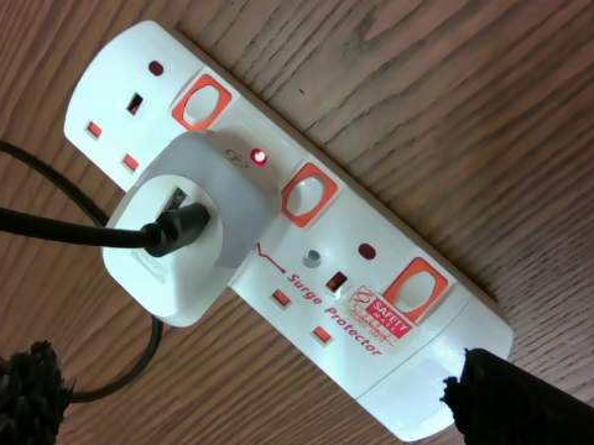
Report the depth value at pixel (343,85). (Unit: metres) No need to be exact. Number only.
0.16
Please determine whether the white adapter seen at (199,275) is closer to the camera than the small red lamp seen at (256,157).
Yes.
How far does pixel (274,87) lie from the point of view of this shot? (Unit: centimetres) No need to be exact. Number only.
17
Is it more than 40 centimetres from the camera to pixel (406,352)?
No.
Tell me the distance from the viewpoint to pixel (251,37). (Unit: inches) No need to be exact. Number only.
7
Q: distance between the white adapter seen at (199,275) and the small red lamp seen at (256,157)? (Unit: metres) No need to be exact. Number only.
0.05
